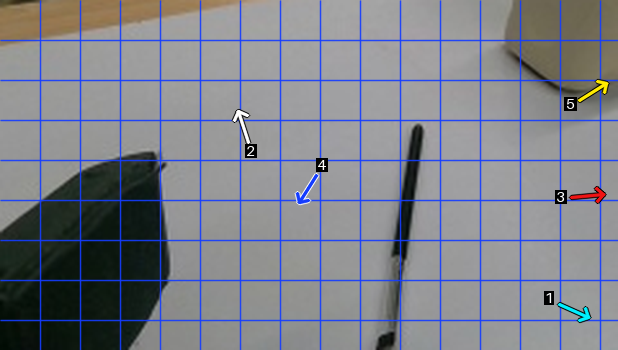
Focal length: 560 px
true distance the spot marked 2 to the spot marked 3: 218 millimetres
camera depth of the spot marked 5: 375 millimetres
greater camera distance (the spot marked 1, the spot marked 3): The spot marked 3
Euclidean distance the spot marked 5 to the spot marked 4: 243 millimetres
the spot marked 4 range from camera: 293 millimetres
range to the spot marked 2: 344 millimetres
